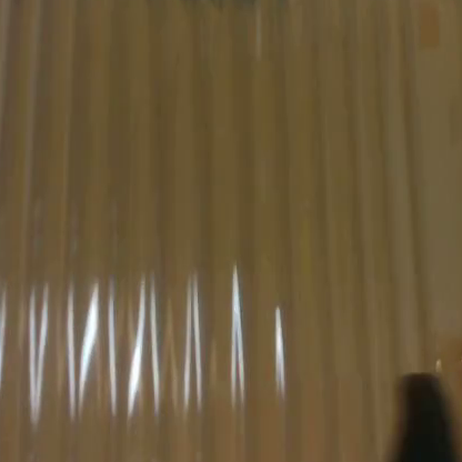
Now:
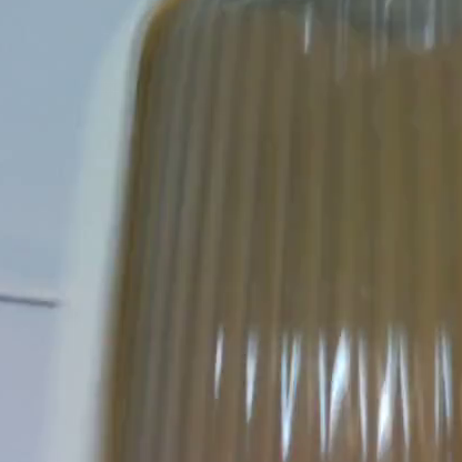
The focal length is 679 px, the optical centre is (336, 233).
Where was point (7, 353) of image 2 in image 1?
out of view
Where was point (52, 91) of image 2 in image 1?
out of view
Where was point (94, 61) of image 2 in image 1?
out of view
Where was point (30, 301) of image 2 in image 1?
out of view
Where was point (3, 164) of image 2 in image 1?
out of view
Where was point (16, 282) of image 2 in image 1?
out of view
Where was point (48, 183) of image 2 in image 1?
out of view
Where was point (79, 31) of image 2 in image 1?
out of view
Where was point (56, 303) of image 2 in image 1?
out of view
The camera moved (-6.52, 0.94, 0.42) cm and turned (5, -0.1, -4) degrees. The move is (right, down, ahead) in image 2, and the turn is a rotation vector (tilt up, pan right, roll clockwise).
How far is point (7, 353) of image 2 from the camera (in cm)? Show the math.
Match in image 1: out of view, so can't triangulate
Depth ~ 39.2 cm
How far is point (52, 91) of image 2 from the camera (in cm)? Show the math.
Match in image 1: out of view, so can't triangulate
Depth ~ 38.6 cm
